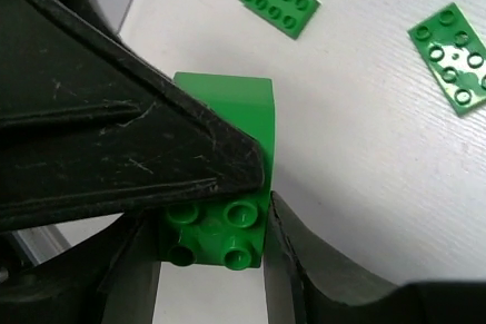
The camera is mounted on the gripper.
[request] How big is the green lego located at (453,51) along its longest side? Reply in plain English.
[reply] I'd say 63 millimeters.
